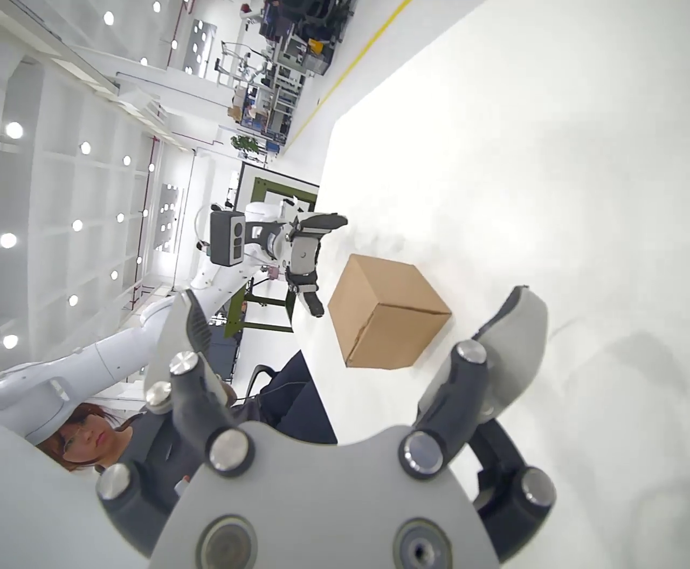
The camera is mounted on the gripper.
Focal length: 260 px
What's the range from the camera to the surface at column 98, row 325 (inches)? 193.7
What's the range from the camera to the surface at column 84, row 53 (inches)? 136.6
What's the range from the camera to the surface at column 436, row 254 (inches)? 10.7
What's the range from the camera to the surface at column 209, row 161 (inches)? 238.6
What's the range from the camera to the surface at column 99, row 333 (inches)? 195.2
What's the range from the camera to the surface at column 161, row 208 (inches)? 238.5
